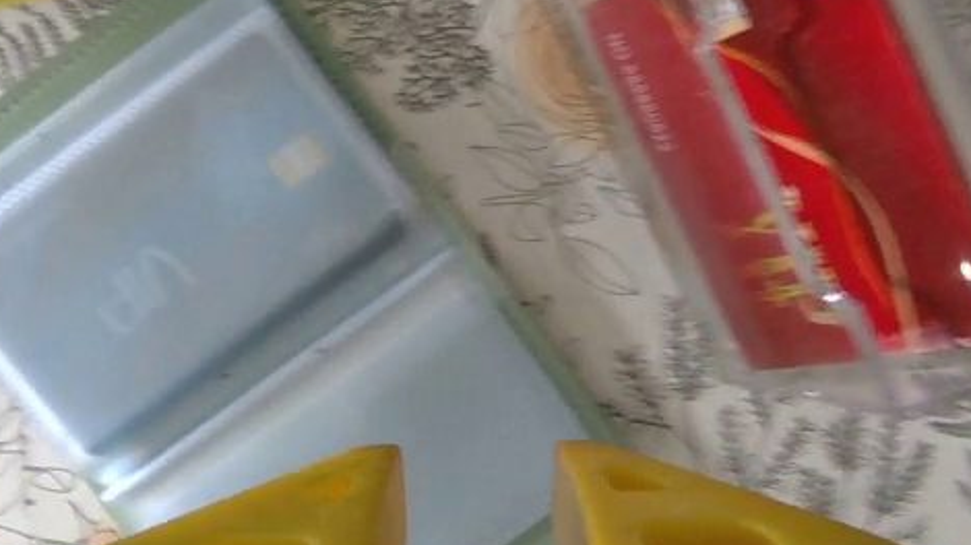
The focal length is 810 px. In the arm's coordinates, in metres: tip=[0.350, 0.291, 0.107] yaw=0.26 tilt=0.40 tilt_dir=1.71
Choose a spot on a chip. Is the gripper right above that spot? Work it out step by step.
Chip: pixel (298, 162)
Going straight down, the gripper lands at: (456, 323)
Offset right in the image: about -0.033 m
Offset up in the image: about 0.037 m
Image right, in the arm's axes = (cos(yaw), sin(yaw)) = (cos(0.26), sin(0.26)) = (0.966, 0.257)
Image up, in the arm's axes = (-sin(yaw), cos(yaw)) = (-0.257, 0.966)
Move = offset right * image right + offset up * image up = -0.033 * (0.966, 0.257) + 0.037 * (-0.257, 0.966) = (-0.041, 0.027) m
Target = tip + move = (0.350, 0.291) + (-0.041, 0.027) = (0.309, 0.318) m
Distance to move = sqrt((-0.041)^2 + 0.027^2) = 0.049 m
Lined up (within 0.02 m)? 0.049 >= 0.02, so no
